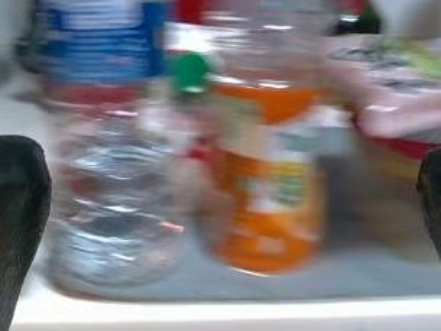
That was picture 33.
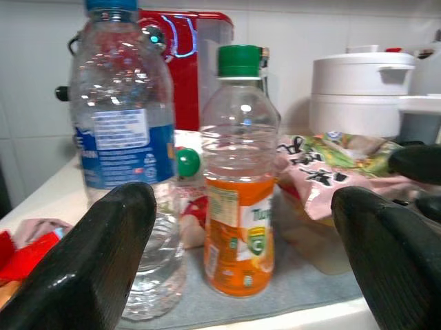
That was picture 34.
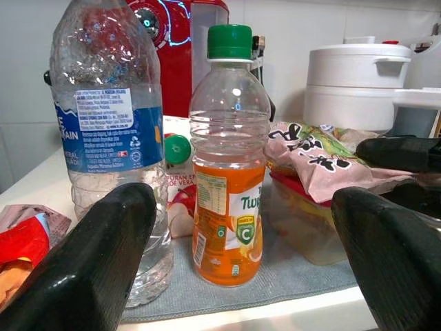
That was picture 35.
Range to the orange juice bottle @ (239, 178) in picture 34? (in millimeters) 189 mm
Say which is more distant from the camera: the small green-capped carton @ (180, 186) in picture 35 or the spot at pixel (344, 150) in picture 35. the small green-capped carton @ (180, 186) in picture 35
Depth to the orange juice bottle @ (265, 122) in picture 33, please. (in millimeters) 272 mm
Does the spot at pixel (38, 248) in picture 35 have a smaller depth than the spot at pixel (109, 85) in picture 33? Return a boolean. true
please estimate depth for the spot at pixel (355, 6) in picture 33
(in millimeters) 678 mm
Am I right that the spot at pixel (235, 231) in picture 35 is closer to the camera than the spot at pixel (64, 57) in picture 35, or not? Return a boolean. false
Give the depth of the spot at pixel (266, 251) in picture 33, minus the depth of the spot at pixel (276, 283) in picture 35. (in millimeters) 72 mm
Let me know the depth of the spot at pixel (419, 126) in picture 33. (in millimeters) 262 mm
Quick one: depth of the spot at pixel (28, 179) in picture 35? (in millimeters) 420 mm
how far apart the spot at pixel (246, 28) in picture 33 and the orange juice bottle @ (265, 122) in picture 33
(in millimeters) 44 mm
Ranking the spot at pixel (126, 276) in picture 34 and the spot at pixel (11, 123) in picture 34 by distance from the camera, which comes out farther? the spot at pixel (11, 123) in picture 34
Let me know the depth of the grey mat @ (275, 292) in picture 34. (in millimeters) 223 mm
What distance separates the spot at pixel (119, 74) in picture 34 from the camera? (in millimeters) 153 mm
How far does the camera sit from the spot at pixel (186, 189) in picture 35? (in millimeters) 269 mm
